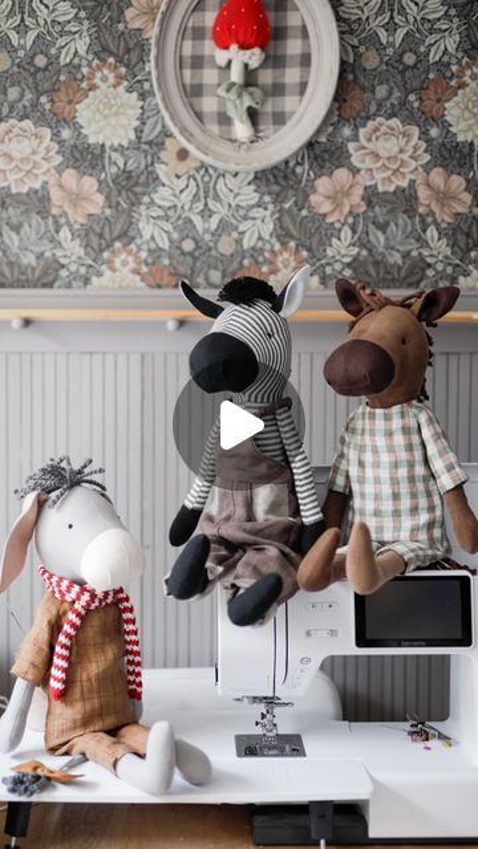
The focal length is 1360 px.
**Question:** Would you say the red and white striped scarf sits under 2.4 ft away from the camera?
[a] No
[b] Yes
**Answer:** a

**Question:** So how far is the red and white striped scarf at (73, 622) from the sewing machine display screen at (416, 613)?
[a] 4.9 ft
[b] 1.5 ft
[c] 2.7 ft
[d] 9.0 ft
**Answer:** b

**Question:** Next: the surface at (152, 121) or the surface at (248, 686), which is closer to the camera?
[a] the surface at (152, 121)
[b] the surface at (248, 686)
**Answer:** b

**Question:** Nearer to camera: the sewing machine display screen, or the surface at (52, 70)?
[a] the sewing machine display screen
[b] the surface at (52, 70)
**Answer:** a

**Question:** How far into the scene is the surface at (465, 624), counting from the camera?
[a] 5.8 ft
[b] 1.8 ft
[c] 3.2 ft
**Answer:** a

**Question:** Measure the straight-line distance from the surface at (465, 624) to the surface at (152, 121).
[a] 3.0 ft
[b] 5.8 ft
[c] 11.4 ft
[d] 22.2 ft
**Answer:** a

